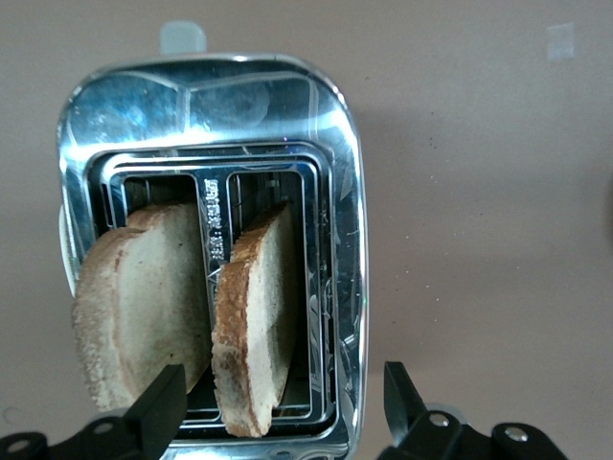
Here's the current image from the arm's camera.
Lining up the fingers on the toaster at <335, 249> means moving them 2.3 cm to the right and 5.2 cm up.
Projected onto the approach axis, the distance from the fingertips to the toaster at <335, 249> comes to 2.6 cm.
